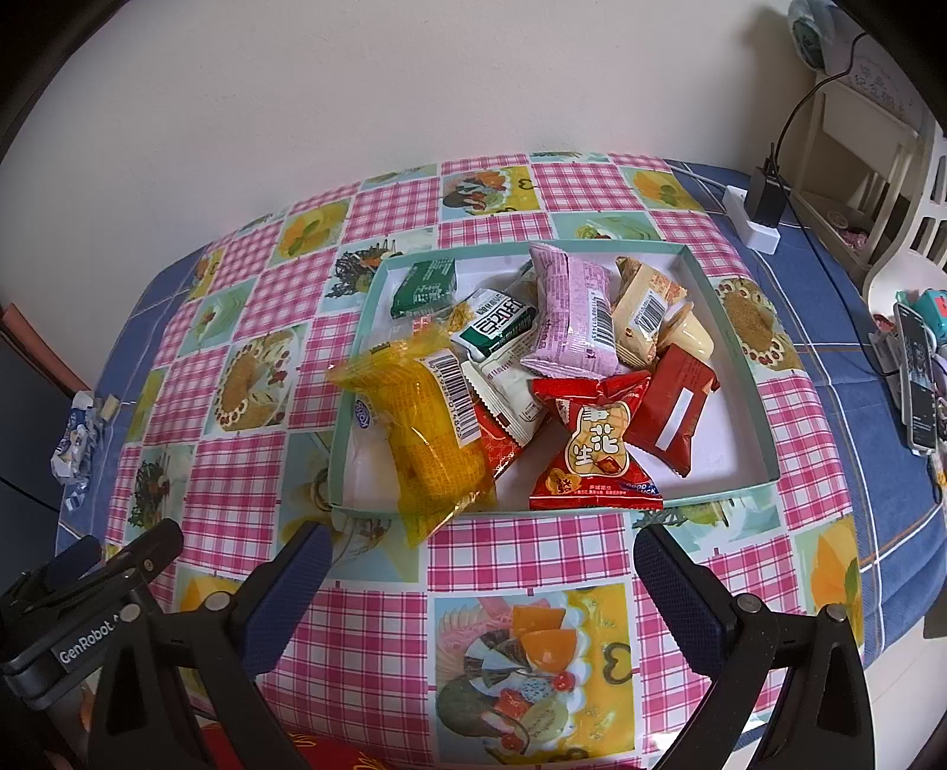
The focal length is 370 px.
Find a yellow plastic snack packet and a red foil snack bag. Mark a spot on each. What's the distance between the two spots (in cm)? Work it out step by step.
Yellow plastic snack packet: pixel (412, 381), depth ≈ 17.0 cm
Red foil snack bag: pixel (593, 471), depth ≈ 18.1 cm
Difference in the image plane ≈ 10.1 cm
Depth difference = 18.1 − 17.0 = 1.1 cm
Distance = √(difference in the image plane² + depth difference²) = √(10.1² + 1.1²) = 10.2 cm
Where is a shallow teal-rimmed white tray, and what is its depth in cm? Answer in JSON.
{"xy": [734, 453], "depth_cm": 21.1}
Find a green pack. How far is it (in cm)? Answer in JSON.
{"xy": [429, 287], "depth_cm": 26.8}
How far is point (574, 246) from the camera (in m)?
0.29
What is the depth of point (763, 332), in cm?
24.9
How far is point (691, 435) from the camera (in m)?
0.20
